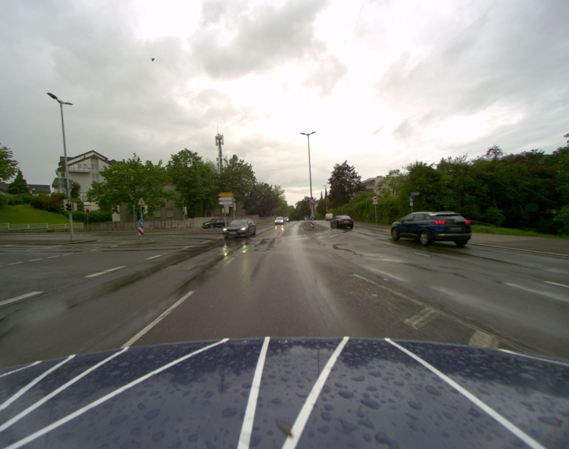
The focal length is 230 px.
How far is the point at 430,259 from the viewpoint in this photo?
859 cm

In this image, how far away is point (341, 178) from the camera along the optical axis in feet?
202

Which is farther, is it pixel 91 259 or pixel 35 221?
pixel 35 221

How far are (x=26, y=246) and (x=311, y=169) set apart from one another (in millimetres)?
23982

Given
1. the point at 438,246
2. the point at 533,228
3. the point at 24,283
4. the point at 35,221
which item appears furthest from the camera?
the point at 35,221

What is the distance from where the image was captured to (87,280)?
658cm

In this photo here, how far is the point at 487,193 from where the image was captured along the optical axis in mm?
23913

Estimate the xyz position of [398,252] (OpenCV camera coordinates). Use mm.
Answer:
(4866, 1194, 10504)

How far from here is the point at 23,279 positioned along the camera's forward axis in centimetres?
661

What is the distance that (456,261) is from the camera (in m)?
8.23

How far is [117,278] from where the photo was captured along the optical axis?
22.0 feet

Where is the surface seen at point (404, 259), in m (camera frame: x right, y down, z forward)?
(4.29, 1.26, 8.85)

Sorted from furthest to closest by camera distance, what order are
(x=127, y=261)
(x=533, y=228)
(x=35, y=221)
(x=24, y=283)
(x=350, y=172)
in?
1. (x=350, y=172)
2. (x=35, y=221)
3. (x=533, y=228)
4. (x=127, y=261)
5. (x=24, y=283)

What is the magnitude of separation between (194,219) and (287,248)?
30.3 m

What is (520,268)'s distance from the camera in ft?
24.0

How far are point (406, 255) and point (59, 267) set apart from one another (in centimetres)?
1360

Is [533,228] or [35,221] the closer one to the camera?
[533,228]

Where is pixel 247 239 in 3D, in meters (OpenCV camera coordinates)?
(-2.88, 1.12, 17.44)

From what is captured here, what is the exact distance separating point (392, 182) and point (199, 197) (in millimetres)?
42407

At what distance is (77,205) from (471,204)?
35.7 meters

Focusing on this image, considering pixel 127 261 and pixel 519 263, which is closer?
pixel 519 263

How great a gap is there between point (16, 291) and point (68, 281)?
106 centimetres

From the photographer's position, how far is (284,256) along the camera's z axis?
9.77m
